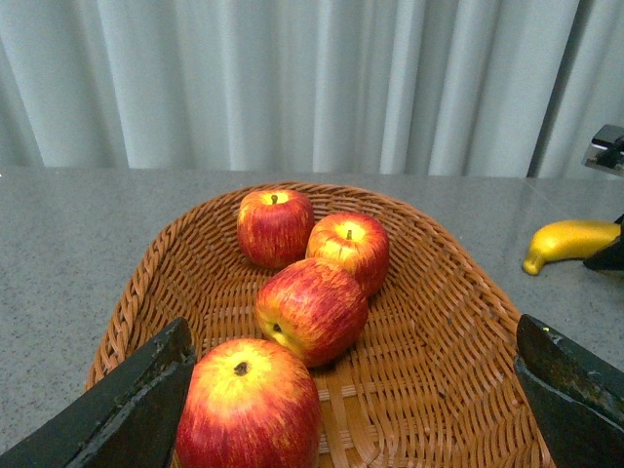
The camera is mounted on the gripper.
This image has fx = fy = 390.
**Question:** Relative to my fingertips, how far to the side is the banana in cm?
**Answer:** 25.9 centimeters right

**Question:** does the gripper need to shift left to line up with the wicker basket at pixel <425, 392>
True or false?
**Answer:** false

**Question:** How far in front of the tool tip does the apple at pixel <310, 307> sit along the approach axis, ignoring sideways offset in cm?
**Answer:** 10.4 centimeters

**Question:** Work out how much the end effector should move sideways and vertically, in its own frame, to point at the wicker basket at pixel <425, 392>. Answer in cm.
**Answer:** 6.4 centimeters right and 13.9 centimeters down

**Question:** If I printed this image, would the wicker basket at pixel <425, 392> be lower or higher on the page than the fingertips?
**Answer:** lower

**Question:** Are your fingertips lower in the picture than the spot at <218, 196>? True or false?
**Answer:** true

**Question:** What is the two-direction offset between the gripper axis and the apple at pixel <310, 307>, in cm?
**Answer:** 0.9 centimeters left and 8.2 centimeters down

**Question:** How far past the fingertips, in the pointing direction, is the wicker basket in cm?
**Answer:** 8.8 centimeters

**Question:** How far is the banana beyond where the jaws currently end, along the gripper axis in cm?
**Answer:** 27.2 centimeters

